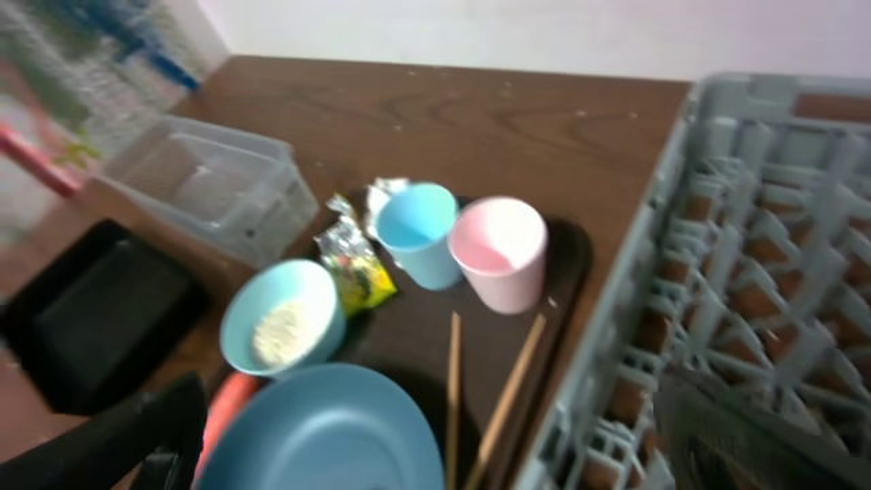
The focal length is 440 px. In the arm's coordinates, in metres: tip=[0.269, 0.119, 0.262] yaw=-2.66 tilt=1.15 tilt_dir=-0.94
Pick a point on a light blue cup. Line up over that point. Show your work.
Light blue cup: at (415, 219)
Where the gripper would land: below the picture
Error right in the picture ≈ -0.080 m
Error up in the picture ≈ 0.252 m
Picture right, in the arm's axes = (cos(yaw), sin(yaw)) = (cos(-2.66), sin(-2.66)) = (-0.886, -0.463)
Picture up, in the arm's axes = (-sin(yaw), cos(yaw)) = (0.463, -0.886)
Move = error right × picture right + error up × picture up = -0.080 × (-0.886, -0.463) + 0.252 × (0.463, -0.886) = (0.188, -0.186) m
Goal = tip + move = (0.269, 0.119) + (0.188, -0.186) = (0.457, -0.067) m
Length of the move = √(0.188² + (-0.186)²) = 0.264 m
Already lined up (within 0.02 m)? 0.264 ≥ 0.02, so no
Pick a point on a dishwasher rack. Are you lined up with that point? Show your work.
Dishwasher rack: at (736, 297)
Where the gripper would land: below the picture
Error right in the picture ≈ 0.167 m
Error up in the picture ≈ 0.155 m
Picture right, in the arm's axes = (cos(yaw), sin(yaw)) = (cos(-2.66), sin(-2.66)) = (-0.886, -0.463)
Picture up, in the arm's axes = (-sin(yaw), cos(yaw)) = (0.463, -0.886)
Move = error right × picture right + error up × picture up = 0.167 × (-0.886, -0.463) + 0.155 × (0.463, -0.886) = (-0.076, -0.215) m
Goal = tip + move = (0.269, 0.119) + (-0.076, -0.215) = (0.193, -0.096) m
Length of the move = √((-0.076)² + (-0.215)²) = 0.228 m
Lined up (within 0.02 m)? 0.228 ≥ 0.02, so no
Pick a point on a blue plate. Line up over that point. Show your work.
Blue plate: at (331, 433)
Where the gripper would land: below the picture
Error right in the picture ≈ -0.170 m
Error up in the picture ≈ 0.081 m
Picture right, in the arm's axes = (cos(yaw), sin(yaw)) = (cos(-2.66), sin(-2.66)) = (-0.886, -0.463)
Picture up, in the arm's axes = (-sin(yaw), cos(yaw)) = (0.463, -0.886)
Move = error right × picture right + error up × picture up = -0.170 × (-0.886, -0.463) + 0.081 × (0.463, -0.886) = (0.188, 0.007) m
Goal = tip + move = (0.269, 0.119) + (0.188, 0.007) = (0.457, 0.126) m
Length of the move = √(0.188² + 0.007²) = 0.188 m
Already lined up (within 0.02 m)? 0.188 ≥ 0.02, so no
